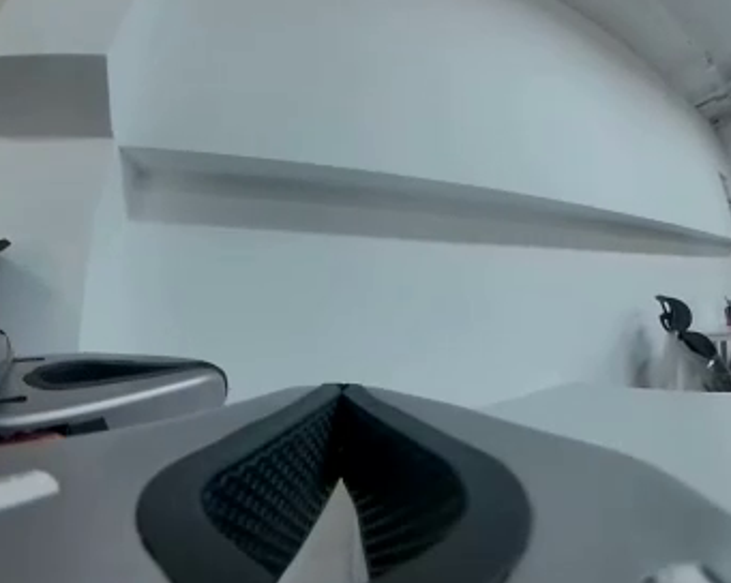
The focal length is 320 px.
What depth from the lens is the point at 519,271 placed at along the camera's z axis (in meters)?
1.246

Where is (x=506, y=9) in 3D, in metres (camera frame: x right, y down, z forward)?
(0.793, -1.479, 1.258)

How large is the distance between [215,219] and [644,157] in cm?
234.9

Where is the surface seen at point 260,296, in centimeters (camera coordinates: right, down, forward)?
(-29.1, 2.0, 88.5)

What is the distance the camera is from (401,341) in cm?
104.2

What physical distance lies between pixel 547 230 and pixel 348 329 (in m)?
1.008

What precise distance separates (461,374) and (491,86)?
3.689 feet

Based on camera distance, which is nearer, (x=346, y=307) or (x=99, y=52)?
(x=99, y=52)

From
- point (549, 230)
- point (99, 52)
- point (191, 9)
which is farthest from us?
point (549, 230)

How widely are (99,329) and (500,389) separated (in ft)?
4.188

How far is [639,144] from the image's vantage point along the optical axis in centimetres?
155.1

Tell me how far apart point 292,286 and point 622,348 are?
167.9 centimetres

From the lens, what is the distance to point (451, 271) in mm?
1128

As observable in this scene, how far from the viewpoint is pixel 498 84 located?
3.682 ft

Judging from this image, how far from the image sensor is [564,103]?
1.282 metres

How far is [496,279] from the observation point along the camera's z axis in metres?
1.197

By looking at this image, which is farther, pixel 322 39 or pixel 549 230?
pixel 549 230

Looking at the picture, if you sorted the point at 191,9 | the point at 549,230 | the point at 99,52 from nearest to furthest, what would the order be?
the point at 99,52 < the point at 191,9 < the point at 549,230

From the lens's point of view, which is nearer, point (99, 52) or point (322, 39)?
point (99, 52)

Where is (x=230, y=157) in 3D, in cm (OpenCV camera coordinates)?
(-35.4, -33.9, 75.2)

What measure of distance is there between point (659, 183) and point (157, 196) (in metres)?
2.611

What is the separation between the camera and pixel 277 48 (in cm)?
80.3

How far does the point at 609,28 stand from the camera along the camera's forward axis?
1.730 m
